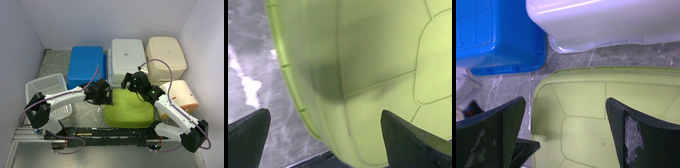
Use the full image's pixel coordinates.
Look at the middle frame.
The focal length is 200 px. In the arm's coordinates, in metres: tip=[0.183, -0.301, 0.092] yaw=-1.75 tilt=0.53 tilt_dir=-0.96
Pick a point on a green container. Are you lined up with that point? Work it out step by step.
Green container: at (385, 43)
Where the gripper would land: (333, 113)
Error right in the picture ≈ 0.038 m
Error up in the picture ≈ 0.051 m
Picture right, in the arm's axes = (cos(yaw), sin(yaw)) = (cos(-1.75), sin(-1.75)) = (-0.178, -0.984)
Picture up, in the arm's axes = (-sin(yaw), cos(yaw)) = (0.984, -0.178)
Move = error right × picture right + error up × picture up = 0.038 × (-0.178, -0.984) + 0.051 × (0.984, -0.178) = (0.043, -0.046) m
Target = tip + move = (0.183, -0.301) + (0.043, -0.046) = (0.226, -0.347) m
Distance to move = √(0.043² + (-0.046)²) = 0.063 m
Lined up (within 0.02 m)? 0.063 ≥ 0.02, so no
